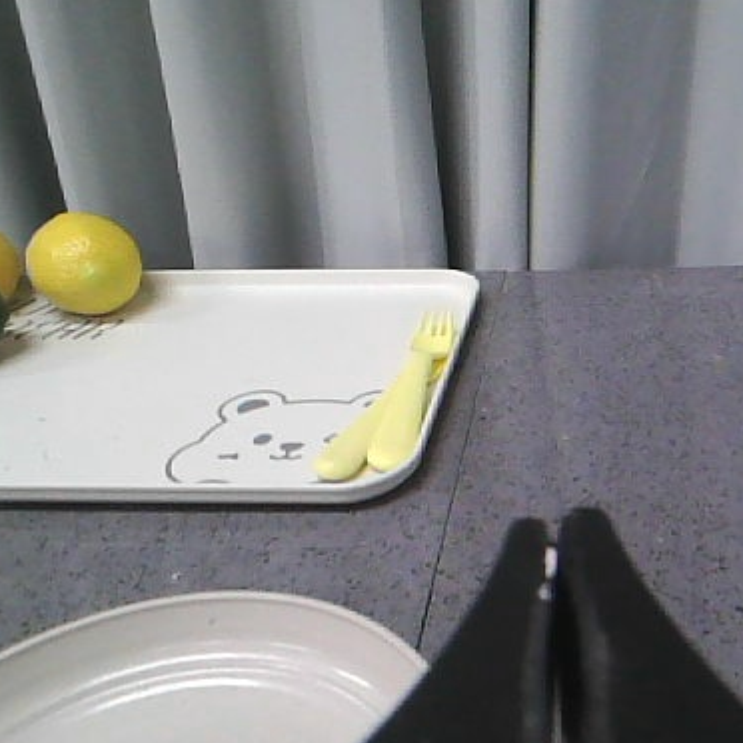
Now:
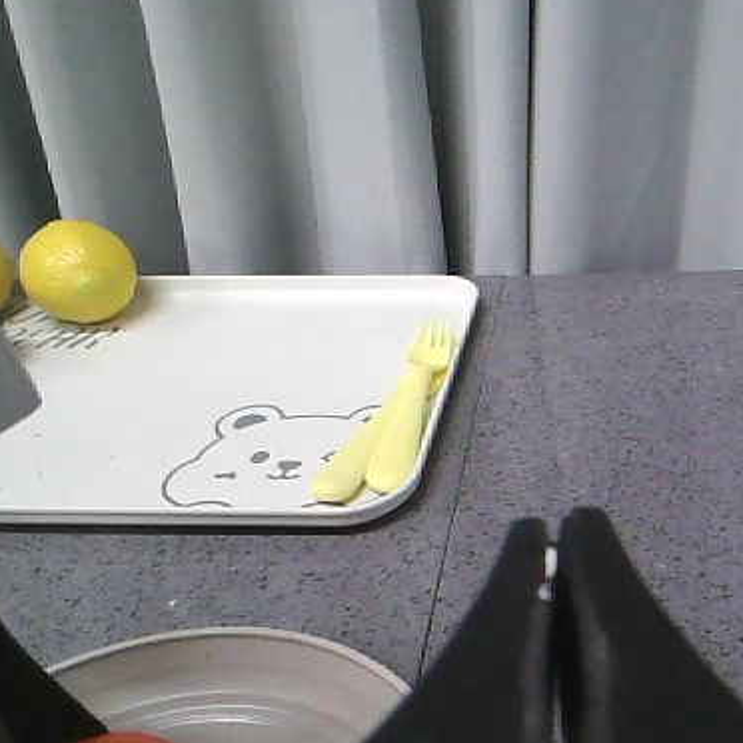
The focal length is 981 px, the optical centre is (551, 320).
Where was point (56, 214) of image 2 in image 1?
[63, 208]
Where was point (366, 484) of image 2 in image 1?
[367, 463]
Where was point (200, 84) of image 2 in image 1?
[206, 81]
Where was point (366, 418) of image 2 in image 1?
[367, 403]
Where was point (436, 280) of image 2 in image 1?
[437, 274]
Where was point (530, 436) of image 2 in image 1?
[530, 420]
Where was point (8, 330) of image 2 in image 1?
[15, 322]
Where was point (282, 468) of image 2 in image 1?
[285, 449]
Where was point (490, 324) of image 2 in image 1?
[491, 316]
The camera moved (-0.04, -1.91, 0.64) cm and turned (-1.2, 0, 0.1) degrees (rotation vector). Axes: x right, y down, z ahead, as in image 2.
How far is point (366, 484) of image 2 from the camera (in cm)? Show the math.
Same point in image 1: (367, 463)
Lens distortion: small
Without the rotation = (367, 463) rotated by (1.2, 0, -0.1) degrees = (368, 442)
Shift in y = 442 − 484 = -42 px
Pixels from centre = 442 − 320 = 122 px
Depth = (focal length × move down − pixels from centre × move ahead) ÷ shift = (981 × (-1.91) − 122 × 0.64) ÷ (-42) = (-1873.71 − 78.08) ÷ (-42) = -1951.79 ÷ (-42) = 46.5 cm
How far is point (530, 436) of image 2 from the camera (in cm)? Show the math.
Same point in image 1: (530, 420)
Lens distortion: small
Without the rotation = (530, 420) rotated by (1.2, 0, -0.1) degrees = (530, 399)
Shift in y = 399 − 436 = -37 px
Pixels from centre = 399 − 320 = 79 px
Depth = (focal length × move down − pixels from centre × move ahead) ÷ shift = (981 × (-1.91) − 79 × 0.64) ÷ (-37) = (-1873.71 − 50.56) ÷ (-37) = -1924.27 ÷ (-37) = 52.0 cm
